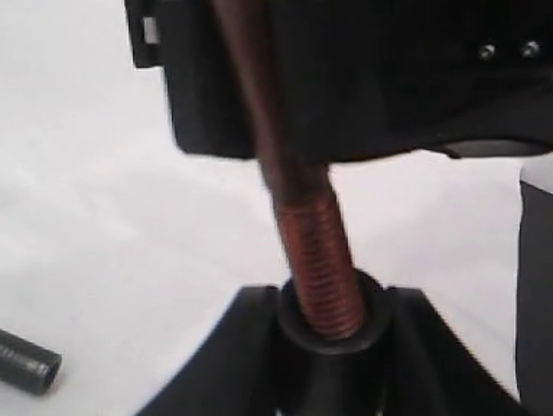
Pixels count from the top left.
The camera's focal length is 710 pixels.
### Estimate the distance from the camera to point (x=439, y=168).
24.1 in.

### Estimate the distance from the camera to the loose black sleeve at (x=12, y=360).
11.8 in.

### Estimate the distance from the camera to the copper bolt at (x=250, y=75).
3.5 in.

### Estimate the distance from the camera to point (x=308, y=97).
3.5 in.

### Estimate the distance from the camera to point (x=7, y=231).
15.0 in.

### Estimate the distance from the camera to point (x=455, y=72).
4.0 in.

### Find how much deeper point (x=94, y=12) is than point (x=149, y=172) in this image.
7.3 in.

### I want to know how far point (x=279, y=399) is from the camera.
4.5 in.

